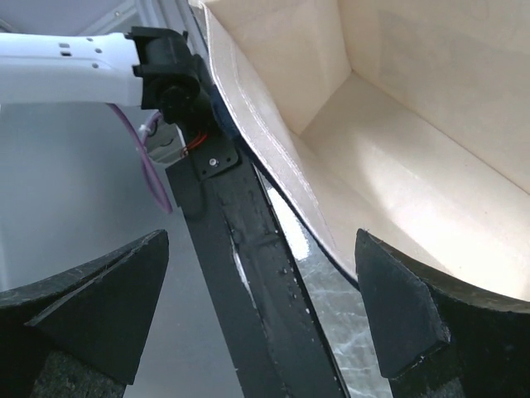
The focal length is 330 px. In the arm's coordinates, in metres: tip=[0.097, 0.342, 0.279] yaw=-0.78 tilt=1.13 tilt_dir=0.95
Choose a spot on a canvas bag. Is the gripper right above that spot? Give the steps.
Canvas bag: pixel (382, 109)
Going straight down, the gripper lands at: (339, 258)
Offset right in the image ~ 0.063 m
Offset up in the image ~ 0.183 m
Image right, in the arm's axes = (cos(yaw), sin(yaw)) = (cos(-0.78), sin(-0.78)) = (0.711, -0.703)
Image up, in the arm's axes = (-sin(yaw), cos(yaw)) = (0.703, 0.711)
Move = offset right * image right + offset up * image up = 0.063 * (0.711, -0.703) + 0.183 * (0.703, 0.711) = (0.173, 0.086) m
New position = tip + move = (0.097, 0.342) + (0.173, 0.086) = (0.270, 0.428) m
Length of the move = sqrt(0.173**2 + 0.086**2) = 0.193 m
Lined up (within 0.02 m)? 0.193 >= 0.02, so no
